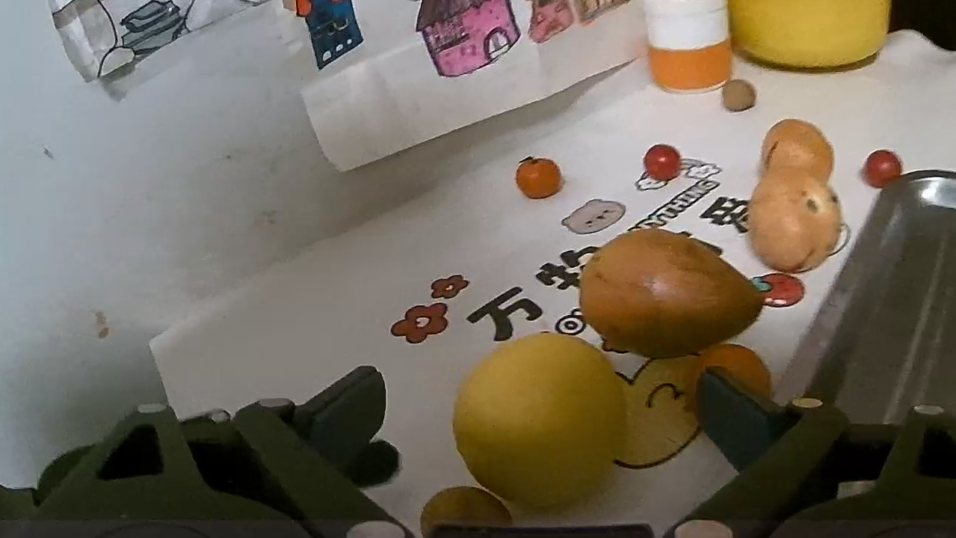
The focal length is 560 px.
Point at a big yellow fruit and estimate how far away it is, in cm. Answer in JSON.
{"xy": [540, 411], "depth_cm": 16.0}
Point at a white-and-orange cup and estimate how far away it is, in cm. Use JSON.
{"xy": [685, 9], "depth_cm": 44.2}
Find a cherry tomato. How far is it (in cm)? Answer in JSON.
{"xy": [661, 161], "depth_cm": 35.5}
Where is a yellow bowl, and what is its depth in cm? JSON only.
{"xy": [815, 22], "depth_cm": 43.2}
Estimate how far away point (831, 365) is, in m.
0.196
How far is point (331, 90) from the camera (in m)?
0.352
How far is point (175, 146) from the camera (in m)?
0.299
